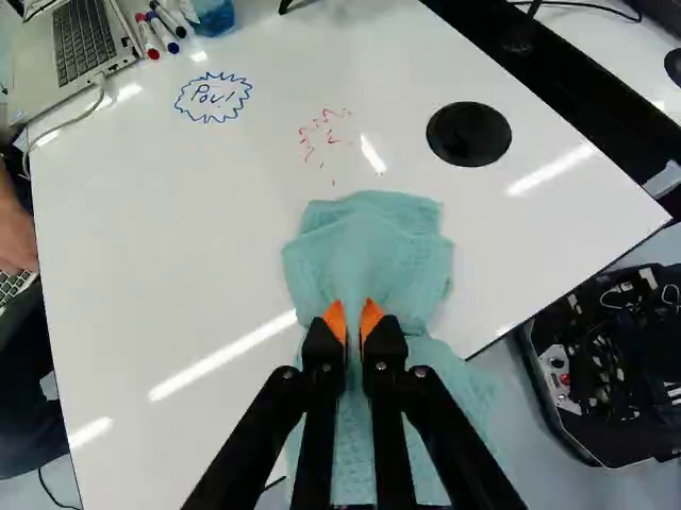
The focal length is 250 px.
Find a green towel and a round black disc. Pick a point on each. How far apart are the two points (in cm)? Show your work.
Green towel: at (372, 239), depth ≈ 21.7 cm
Round black disc: at (467, 133), depth ≈ 27.9 cm
Gap in the image plane ≈ 16.6 cm
Depth gap = 27.9 − 21.7 = 6.2 cm
Total distance = √(gap in the image plane² + depth gap²) = √(16.6² + 6.2²) = 17.7 cm
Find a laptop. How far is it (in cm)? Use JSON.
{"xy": [80, 43], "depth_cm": 39.5}
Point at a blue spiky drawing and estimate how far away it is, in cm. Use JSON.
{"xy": [213, 98], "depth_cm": 33.9}
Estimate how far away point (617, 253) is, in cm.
22.5
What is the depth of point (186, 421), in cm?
21.7
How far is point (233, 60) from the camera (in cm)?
35.8
